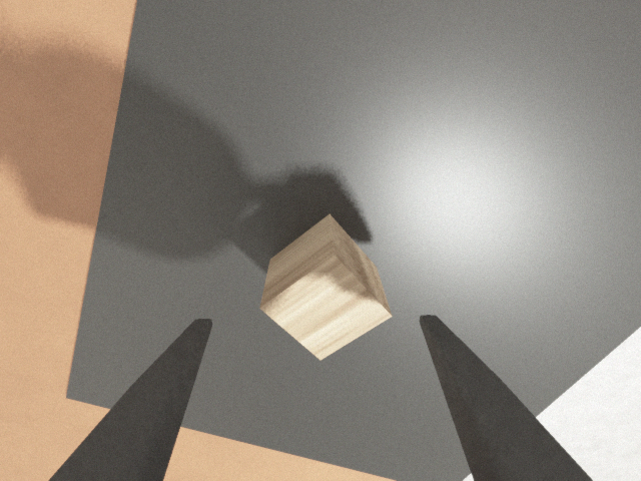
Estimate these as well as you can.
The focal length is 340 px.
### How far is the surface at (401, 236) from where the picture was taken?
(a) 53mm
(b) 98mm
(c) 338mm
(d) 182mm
(d)

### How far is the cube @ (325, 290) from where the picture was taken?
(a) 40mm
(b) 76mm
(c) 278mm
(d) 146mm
(d)

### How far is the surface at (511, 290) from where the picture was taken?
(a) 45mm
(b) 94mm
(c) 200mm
(c)

